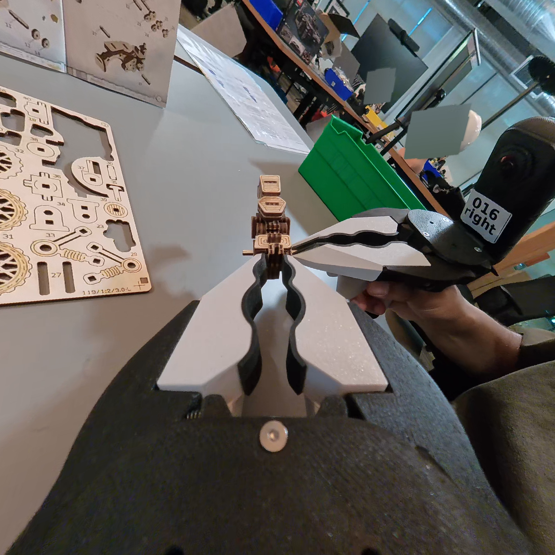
| more distant: the surface at (100,15) or the surface at (239,402) | surface at (100,15) |
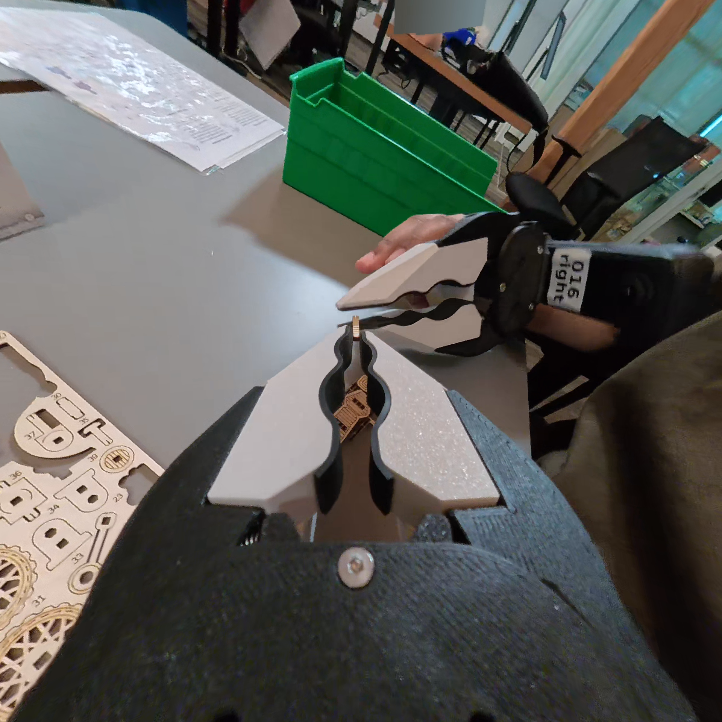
| more distant: the surface at (519,66) or the surface at (548,284) | surface at (519,66) |
